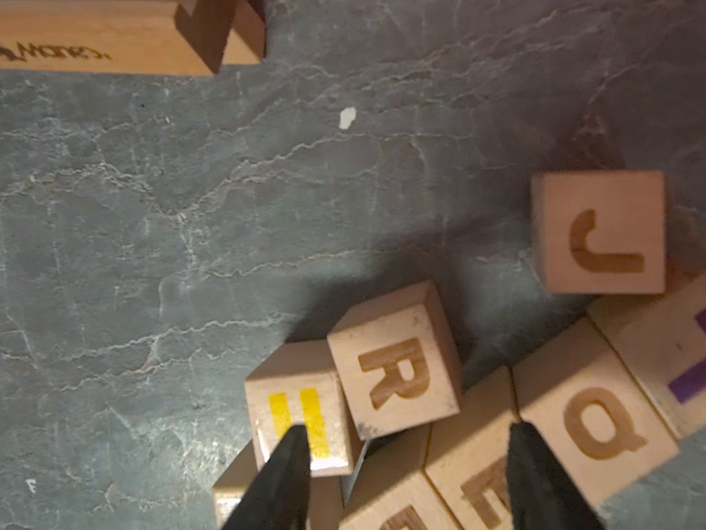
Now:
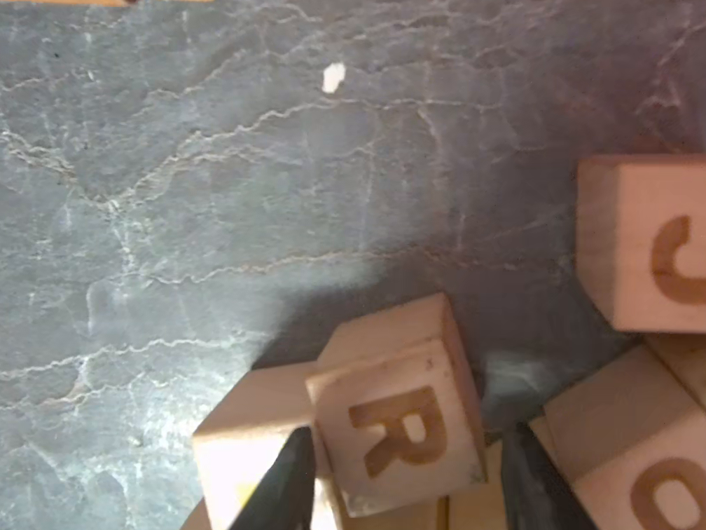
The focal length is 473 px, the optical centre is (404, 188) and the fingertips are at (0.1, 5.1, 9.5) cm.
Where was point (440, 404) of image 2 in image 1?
[424, 350]
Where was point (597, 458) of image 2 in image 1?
[540, 390]
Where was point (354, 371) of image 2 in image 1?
[362, 328]
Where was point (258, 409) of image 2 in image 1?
[291, 366]
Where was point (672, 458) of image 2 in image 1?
[593, 388]
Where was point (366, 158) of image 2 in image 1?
[372, 177]
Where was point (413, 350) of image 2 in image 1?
[404, 311]
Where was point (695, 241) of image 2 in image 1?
[599, 227]
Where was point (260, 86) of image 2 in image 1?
[293, 125]
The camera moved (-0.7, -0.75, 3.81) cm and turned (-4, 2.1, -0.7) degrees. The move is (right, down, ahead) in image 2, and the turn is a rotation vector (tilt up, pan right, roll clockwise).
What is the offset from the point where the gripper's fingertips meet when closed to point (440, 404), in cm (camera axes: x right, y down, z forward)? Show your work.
Same point in image 1: (424, 350)
Lens distortion: small
Without the rotation = (424, 350) rotated by (4, -2.1, 0.7) degrees = (405, 314)
Shift in y = 314 - 404 = -90 px
Pixels from centre = 314 - 188 = 126 px
Depth = (focal length · move down - pixels from centre · move ahead) / shift = (473 · (-0.75) - 126 · 3.81) / (-90) = (-354.75 - 480.06) / (-90) = -834.81 / (-90) = 9.3 cm
Right of the camera ≈ 0.7 cm
Down from the camera ≈ 4.0 cm
Offset = (right, down, depth) - fingertips = (0.7, 4.0, 9.3) - (0.1, 5.1, 9.5) = (0.6, -1.1, -0.2) cm
Between the fingers? maybe
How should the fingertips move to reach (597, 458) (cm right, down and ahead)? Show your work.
Same point in image 1: (540, 390)
Lens distortion: small
Without the rotation = (540, 390) rotated by (4, -2.1, 0.7) degrees = (516, 352)
Shift in y = 352 - 458 = -106 px
Pixels from centre = 352 - 188 = 164 px
Depth = (focal length · move down - pixels from centre · move ahead) / shift = (473 · (-0.75) - 164 · 3.81) / (-106) = (-354.75 - 624.84) / (-106) = -979.59 / (-106) = 9.2 cm
Right of the camera ≈ 3.8 cm
Down from the camera ≈ 4.9 cm
Offset = (right, down, depth) - fingertips = (3.8, 4.9, 9.2) - (0.1, 5.1, 9.5) = (3.7, -0.2, -0.3) cm
Between the fingers? maybe
